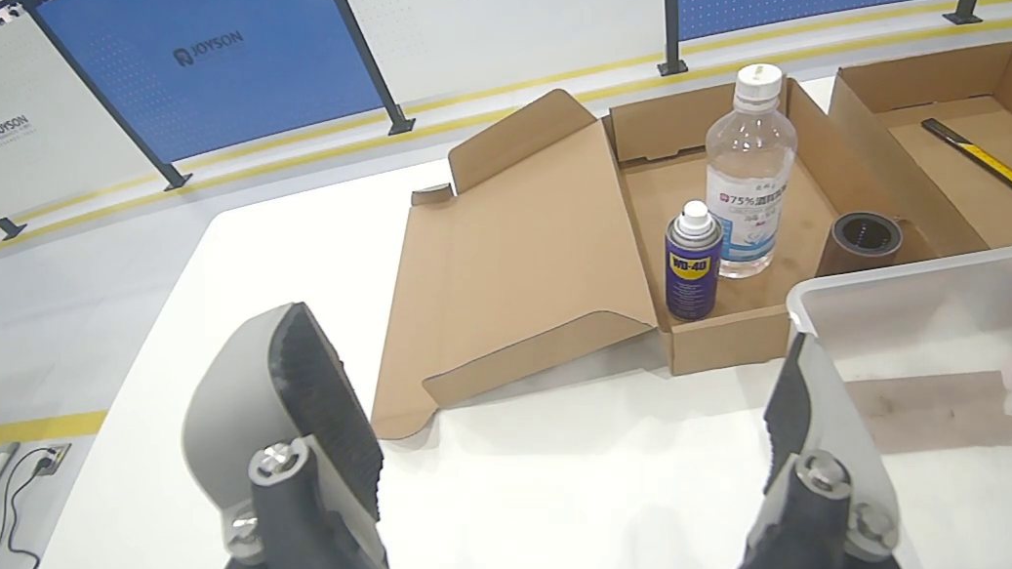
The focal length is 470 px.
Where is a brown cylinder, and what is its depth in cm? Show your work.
Location: (861, 241)
Opposite edges: (825, 246), (901, 235)
Size in the image = √((901 - 825)² + (246 - 235)²) = 77 px
Physical size ≈ 5.5 cm
Depth = focal length × physical size / size in the image = 470 × 5.5 / 77 = 33.6 cm
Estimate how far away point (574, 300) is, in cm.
39.9
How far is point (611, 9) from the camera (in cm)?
219.7
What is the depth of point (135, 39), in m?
2.19
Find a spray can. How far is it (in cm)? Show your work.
Location: (692, 241)
Opposite edges: (666, 260), (719, 260)
Size in the image = 719 - 666 = 53 px
Physical size ≈ 4.1 cm
Depth = focal length × physical size / size in the image = 470 × 4.1 / 53 = 36.4 cm
